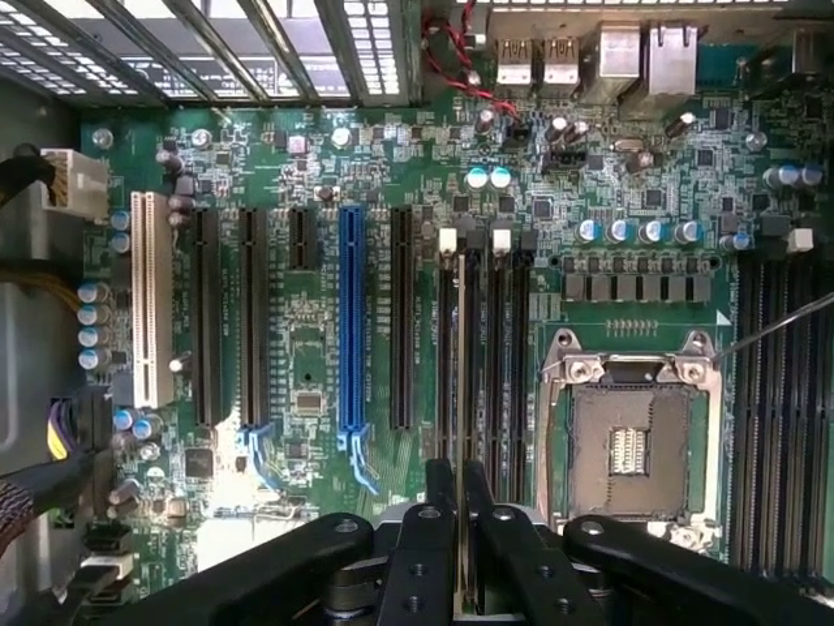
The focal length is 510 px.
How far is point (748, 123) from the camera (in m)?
0.21
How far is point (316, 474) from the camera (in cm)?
21.8
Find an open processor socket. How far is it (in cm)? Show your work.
Position in the image: (631, 449)
Opposite edges: (537, 436), (720, 440)
Size in the image = √((720 − 537)² + (440 − 436)²) = 183 px
Real size ≈ 7.7 cm
Distance from the camera = focal length × real size / size in the image = 510 × 7.7 / 183 = 21.5 cm
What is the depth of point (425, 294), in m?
0.21
